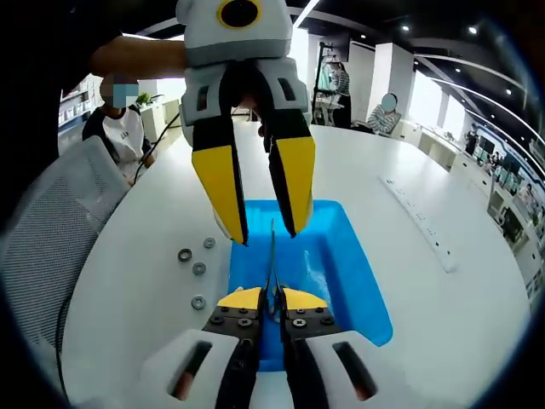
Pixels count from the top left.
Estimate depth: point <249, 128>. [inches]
about 24.8 inches

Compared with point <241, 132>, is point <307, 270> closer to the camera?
yes

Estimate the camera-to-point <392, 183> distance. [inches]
about 14.7 inches

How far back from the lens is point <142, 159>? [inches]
about 28.1 inches

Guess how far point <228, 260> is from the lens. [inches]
about 7.8 inches

